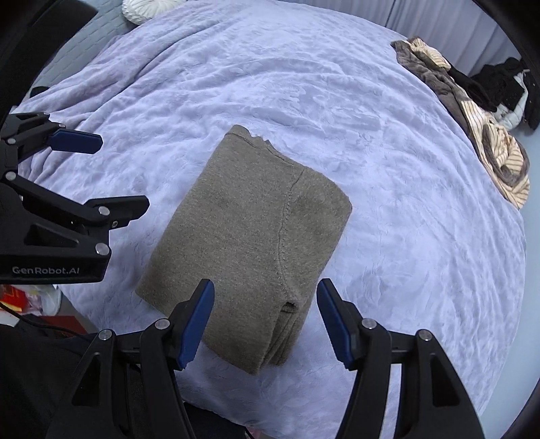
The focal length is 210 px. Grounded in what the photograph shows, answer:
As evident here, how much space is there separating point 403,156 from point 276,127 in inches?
9.38

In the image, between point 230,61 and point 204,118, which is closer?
point 204,118

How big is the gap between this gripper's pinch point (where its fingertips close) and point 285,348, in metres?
0.14

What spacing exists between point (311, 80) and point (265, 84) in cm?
9.9

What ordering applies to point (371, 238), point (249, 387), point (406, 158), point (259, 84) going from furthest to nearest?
1. point (259, 84)
2. point (406, 158)
3. point (371, 238)
4. point (249, 387)

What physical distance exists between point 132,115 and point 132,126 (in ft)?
0.16

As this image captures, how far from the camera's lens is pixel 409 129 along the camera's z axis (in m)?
0.32

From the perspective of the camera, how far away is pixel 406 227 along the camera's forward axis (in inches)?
10.56

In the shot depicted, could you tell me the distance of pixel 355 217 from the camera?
27.4 centimetres

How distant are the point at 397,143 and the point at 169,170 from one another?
0.41m

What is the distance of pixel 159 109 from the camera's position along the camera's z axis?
1.164ft

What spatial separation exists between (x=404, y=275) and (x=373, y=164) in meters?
0.18

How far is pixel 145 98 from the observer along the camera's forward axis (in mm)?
383

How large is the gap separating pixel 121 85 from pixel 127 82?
23mm

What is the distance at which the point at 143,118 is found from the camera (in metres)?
0.35

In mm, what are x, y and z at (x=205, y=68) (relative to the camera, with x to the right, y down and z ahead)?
(-154, -426, 406)

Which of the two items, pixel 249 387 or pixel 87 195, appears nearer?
pixel 249 387

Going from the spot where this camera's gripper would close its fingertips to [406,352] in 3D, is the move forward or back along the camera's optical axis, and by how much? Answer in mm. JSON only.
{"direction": "back", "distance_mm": 69}

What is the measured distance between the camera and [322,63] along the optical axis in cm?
40.0

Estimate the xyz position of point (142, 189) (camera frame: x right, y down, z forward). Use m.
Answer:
(-0.199, -0.067, 0.294)

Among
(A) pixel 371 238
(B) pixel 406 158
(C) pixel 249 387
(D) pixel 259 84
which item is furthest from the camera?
(D) pixel 259 84

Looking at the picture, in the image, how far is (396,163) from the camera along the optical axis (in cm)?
29.9

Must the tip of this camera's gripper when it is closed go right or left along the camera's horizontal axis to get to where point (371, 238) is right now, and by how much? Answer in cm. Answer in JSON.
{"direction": "right", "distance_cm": 14.8}

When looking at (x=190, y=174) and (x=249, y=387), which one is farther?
(x=190, y=174)

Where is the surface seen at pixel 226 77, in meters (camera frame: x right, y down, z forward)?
(-0.088, -0.360, 0.385)

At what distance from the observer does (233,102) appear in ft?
1.13

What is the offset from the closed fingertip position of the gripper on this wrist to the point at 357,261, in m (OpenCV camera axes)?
(0.121, 0.005, 0.123)
